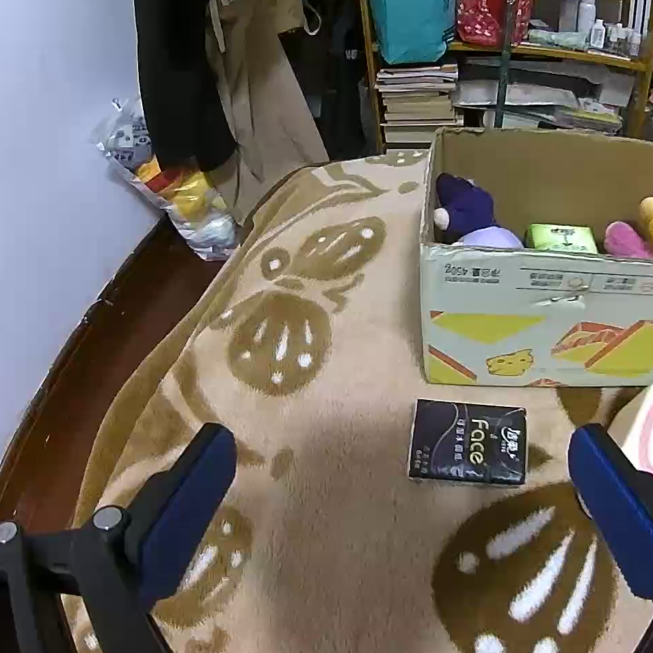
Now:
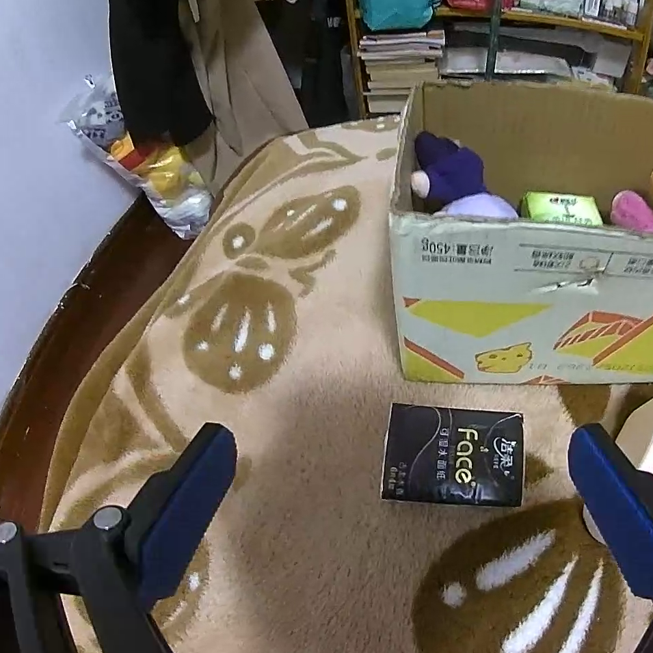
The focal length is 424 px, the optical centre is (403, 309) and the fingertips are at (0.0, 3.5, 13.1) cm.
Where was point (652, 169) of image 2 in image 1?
[640, 201]
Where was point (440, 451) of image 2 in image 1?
[457, 437]
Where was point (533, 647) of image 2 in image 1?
[537, 610]
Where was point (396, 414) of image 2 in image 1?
[421, 408]
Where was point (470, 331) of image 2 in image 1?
[482, 339]
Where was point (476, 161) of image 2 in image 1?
[488, 199]
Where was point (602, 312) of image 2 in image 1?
[590, 322]
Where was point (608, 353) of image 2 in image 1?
[597, 358]
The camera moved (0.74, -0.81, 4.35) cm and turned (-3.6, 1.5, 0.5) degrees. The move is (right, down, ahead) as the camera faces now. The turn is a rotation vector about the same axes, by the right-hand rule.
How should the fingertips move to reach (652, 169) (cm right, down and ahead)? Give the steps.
In image 1: (640, 201)
Lens distortion: too large to triangulate
Depth ≈ 24.9 cm
Right of the camera ≈ 17.6 cm
Down from the camera ≈ -9.9 cm
From the fingertips = (right, down, depth) - fingertips = (17.6, -9.9, 24.9) - (0.0, 3.5, 13.1) = (17.6, -13.4, 11.8) cm
Between the fingers? no
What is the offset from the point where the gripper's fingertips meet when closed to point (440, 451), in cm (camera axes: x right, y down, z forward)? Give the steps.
In image 1: (457, 437)
Lens distortion: small
Corrected for the turn = (457, 437) rotated by (3.6, -1.5, -0.5) degrees = (446, 408)
Parallax in y = 408 - 451 = -43 px
Pixels from centre = 408 - 309 = 99 px
Depth = (focal length × move down - pixels from centre × move ahead) / parallax = (424 × (-0.81) - 99 × 4.35) / (-43) = (-343.44 - 430.65) / (-43) = -774.09 / (-43) = 18.0 cm
Right of the camera ≈ 1.6 cm
Down from the camera ≈ 6.3 cm
From the fingertips = (right, down, depth) - fingertips = (1.6, 6.3, 18.0) - (0.0, 3.5, 13.1) = (1.6, 2.8, 4.9) cm
Between the fingers? no
